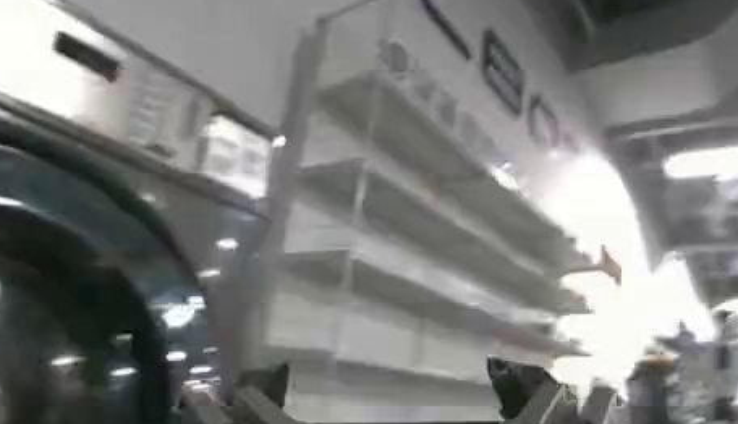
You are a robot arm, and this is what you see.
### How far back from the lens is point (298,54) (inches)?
About 84 in

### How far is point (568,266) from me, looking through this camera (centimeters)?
About 434 cm

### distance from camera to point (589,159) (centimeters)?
About 519 cm

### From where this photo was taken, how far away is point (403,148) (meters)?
About 2.51 m

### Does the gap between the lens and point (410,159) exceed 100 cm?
Yes

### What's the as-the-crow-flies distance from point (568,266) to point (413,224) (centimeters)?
About 236 cm

